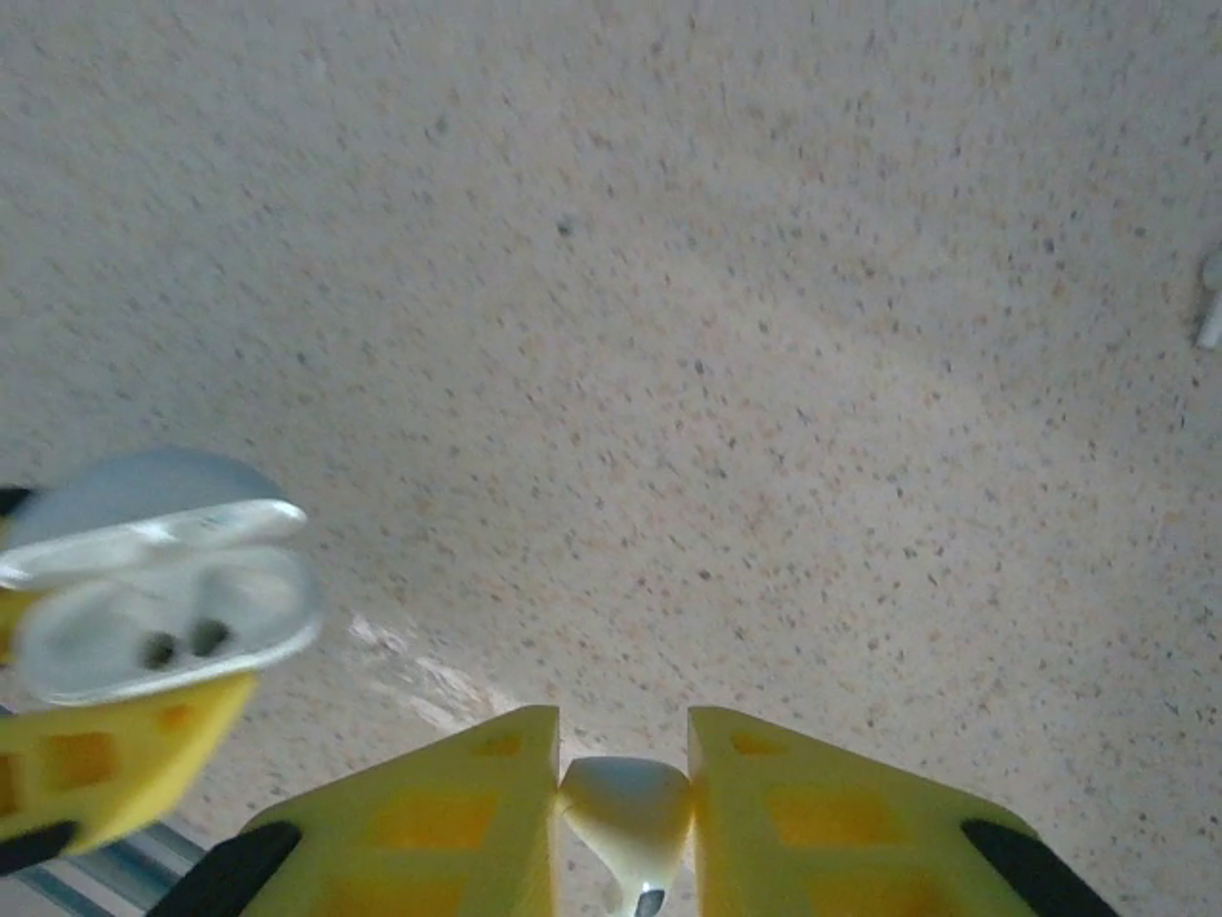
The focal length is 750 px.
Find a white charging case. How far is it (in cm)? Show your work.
Location: (155, 568)
Opposite edges: (133, 456), (179, 686)
Size in the image = √((179 − 133)² + (686 − 456)²) = 235 px
Actual size ≈ 4.2 cm
Depth = focal length × actual size ÷ size in the image = 750 × 4.2 ÷ 235 = 13.4 cm
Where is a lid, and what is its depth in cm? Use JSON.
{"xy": [128, 511], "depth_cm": 12.3}
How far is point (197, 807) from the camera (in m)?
0.30
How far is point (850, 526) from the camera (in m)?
0.26
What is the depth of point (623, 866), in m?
0.09
